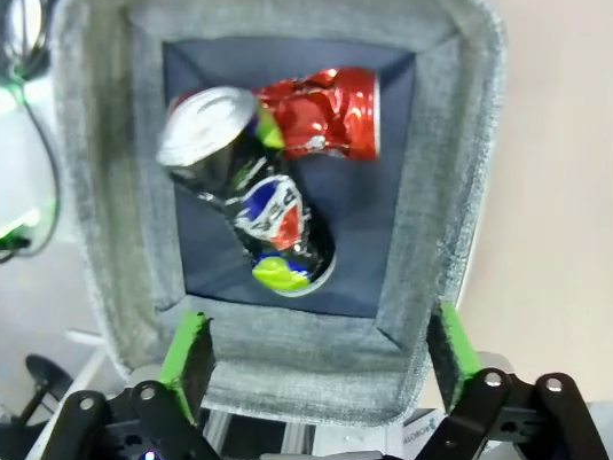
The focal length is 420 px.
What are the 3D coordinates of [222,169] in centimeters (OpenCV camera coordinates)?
(-4.3, -3.1, 21.2)

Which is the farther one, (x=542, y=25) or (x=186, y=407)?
(x=542, y=25)

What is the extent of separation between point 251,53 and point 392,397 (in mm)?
258

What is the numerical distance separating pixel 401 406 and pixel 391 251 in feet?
0.376

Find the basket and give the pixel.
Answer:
(102,170)

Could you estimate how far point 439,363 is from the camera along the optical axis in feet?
0.433

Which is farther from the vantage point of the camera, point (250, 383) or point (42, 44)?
point (42, 44)

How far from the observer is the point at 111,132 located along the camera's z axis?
24.5 cm

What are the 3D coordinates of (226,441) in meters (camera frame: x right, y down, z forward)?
(-0.292, 0.769, 1.371)

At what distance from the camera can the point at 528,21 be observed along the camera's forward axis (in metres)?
0.214

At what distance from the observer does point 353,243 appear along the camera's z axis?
297 mm

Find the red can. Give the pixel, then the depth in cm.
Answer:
[330, 112], 24.5 cm

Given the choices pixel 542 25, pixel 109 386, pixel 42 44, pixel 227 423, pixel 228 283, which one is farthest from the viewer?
pixel 109 386

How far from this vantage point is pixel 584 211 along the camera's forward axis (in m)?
0.266

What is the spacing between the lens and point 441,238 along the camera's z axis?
0.834ft

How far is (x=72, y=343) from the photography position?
1.755 metres

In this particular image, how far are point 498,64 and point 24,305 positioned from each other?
7.115 feet

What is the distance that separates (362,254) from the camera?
299 millimetres

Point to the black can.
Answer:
(274, 210)

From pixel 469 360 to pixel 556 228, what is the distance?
8.71 inches
